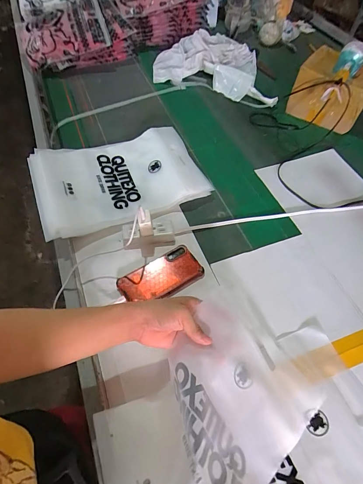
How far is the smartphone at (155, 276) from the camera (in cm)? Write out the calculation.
Opposite edges: (124, 298), (196, 259)
Physical size across the view ≈ 16.6 cm
Apparent size = √((196 − 124)² + (298 − 259)²) = 82 px
Focal length ≈ 300 px
Distance = focal length × physical size ÷ apparent size = 300 × 16.6 ÷ 82 = 60.7 cm
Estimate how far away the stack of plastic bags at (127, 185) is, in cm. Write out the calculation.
Opposite edges: (39, 218), (210, 182)
Physical size across the view ≈ 43.5 cm
Apparent size = √((210 − 39)² + (218 − 182)²) = 175 px
Distance = focal length × physical size ÷ apparent size = 300 × 43.5 ÷ 175 = 74.6 cm
